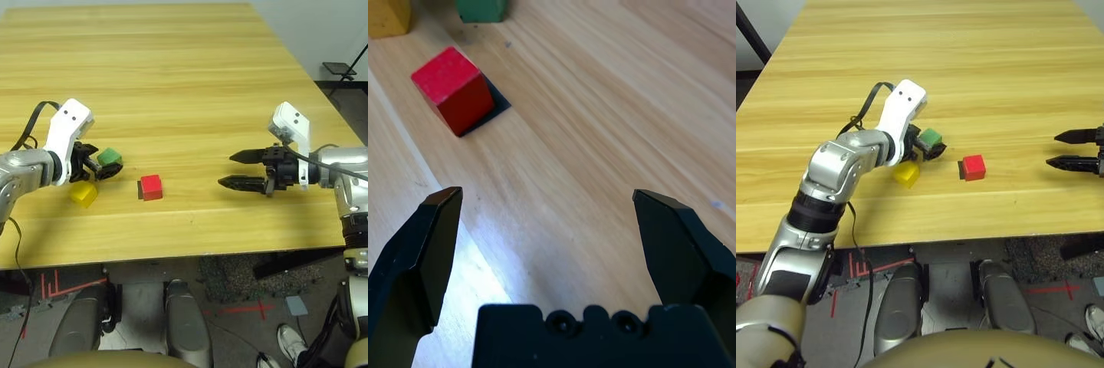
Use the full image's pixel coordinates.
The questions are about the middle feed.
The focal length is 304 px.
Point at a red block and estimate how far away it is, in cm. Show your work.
Location: (452, 89)
Edge pixels: (432, 58), (479, 120)
Size in pixels = √((479 - 432)² + (120 - 58)²) = 78 px
Actual size ≈ 5.6 cm
Distance = focal length · actual size / size in pixels = 304 · 5.6 / 78 = 21.8 cm
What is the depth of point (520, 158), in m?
0.227
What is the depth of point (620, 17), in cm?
27.0
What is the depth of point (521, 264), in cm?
19.5
